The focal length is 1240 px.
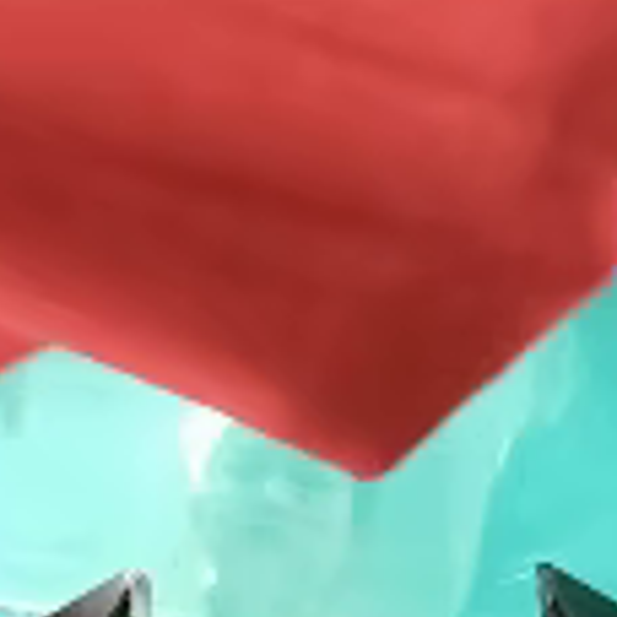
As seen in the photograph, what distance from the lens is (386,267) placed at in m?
0.240

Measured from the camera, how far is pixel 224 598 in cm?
31.6

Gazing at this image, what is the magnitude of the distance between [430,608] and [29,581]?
10.7 cm

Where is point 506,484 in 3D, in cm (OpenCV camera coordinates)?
(4.4, 4.0, 27.8)

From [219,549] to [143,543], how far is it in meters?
0.020

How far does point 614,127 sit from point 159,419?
0.401 ft

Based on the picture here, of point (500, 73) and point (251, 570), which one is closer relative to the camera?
point (500, 73)

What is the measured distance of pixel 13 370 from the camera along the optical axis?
0.937 ft

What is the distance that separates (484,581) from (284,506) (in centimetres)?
5.2

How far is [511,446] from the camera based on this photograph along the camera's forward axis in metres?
0.272

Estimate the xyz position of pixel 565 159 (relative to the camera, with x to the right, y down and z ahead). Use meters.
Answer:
(0.046, -0.027, 0.228)

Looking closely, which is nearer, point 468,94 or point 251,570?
point 468,94

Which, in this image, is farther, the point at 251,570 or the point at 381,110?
the point at 251,570

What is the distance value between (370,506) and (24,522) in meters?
0.092

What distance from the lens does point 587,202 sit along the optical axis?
232mm

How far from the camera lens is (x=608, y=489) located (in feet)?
0.897

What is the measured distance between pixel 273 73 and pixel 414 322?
0.056 m

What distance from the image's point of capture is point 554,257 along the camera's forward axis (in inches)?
9.37

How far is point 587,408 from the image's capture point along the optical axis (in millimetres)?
263

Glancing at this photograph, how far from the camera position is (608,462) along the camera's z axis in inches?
10.61

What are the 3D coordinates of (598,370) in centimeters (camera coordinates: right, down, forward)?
(6.0, 1.3, 25.7)
